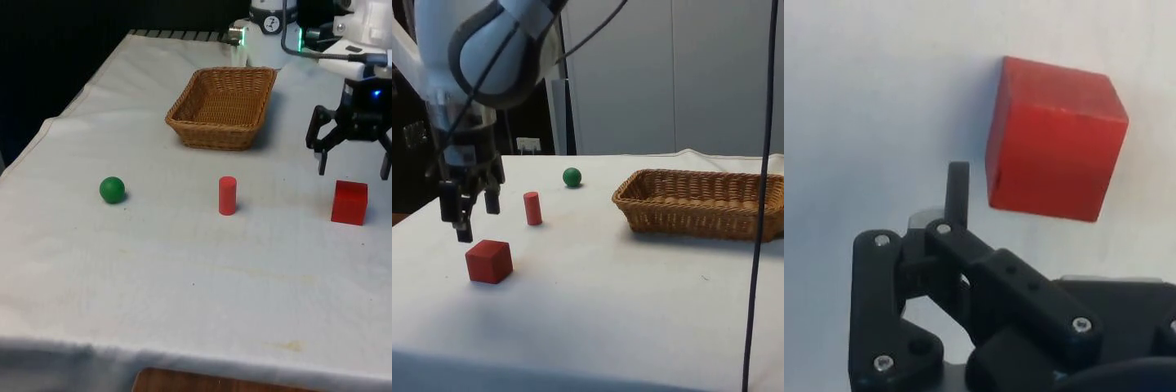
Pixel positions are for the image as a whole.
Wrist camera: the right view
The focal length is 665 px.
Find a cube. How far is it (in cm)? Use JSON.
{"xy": [1055, 138], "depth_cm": 26.7}
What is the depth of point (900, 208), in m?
0.342
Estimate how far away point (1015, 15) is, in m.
0.289
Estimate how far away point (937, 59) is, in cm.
29.9
